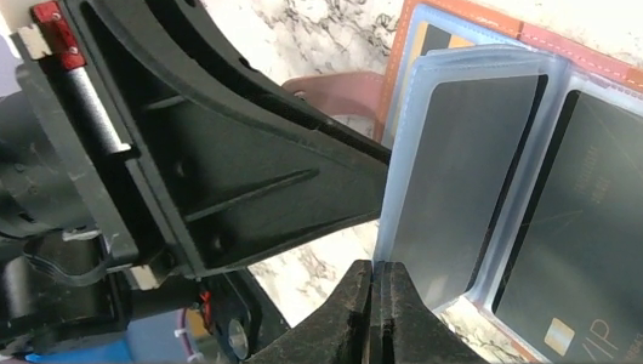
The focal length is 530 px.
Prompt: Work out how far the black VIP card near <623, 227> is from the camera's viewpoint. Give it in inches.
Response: 5.4 in.

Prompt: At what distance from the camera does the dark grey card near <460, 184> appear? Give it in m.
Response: 0.150 m.

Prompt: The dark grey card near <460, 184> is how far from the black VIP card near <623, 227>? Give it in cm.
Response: 4.8 cm.

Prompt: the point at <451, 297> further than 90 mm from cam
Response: Yep.

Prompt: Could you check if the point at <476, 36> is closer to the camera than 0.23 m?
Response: Yep.

